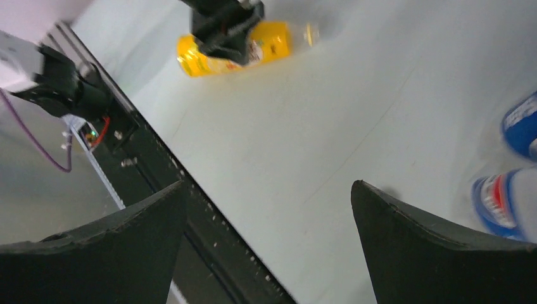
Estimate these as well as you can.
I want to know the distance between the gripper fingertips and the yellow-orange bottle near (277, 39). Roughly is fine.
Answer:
I estimate 12in.
